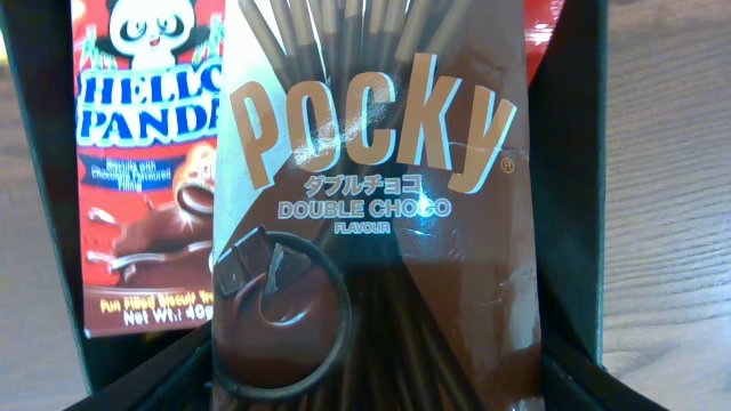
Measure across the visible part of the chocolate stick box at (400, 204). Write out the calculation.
Physical size ≈ 6.1 cm
Opposite edges: (215, 204), (530, 204)
Size in the image = 530 - 215 = 315 px
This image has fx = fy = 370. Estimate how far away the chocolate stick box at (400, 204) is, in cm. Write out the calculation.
Distance = focal length * physical size / size in the image = 370 * 6.1 / 315 = 7.2 cm
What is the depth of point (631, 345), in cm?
22.3
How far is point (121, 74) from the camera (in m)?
0.125
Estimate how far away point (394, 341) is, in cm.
6.4
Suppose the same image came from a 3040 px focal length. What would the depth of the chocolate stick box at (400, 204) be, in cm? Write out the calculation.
Distance = focal length * physical size / size in the image = 3040 * 6.1 / 315 = 58.9 cm
